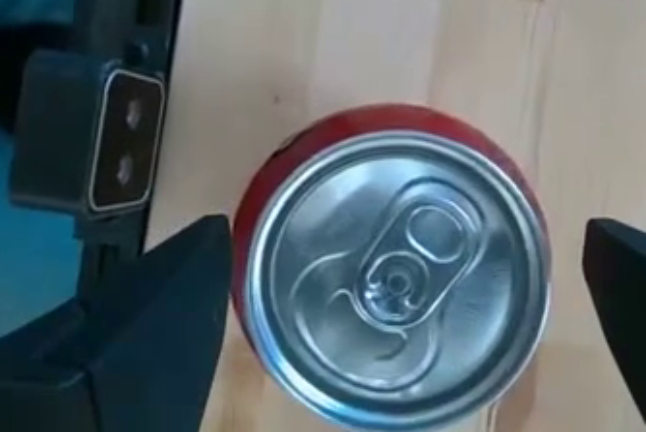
Operator: What left/right and up/down correction puts the red zero-sugar soda can at (391, 268) dead ahead of the jaws?
Robot: left 0.6 cm and down 0.5 cm
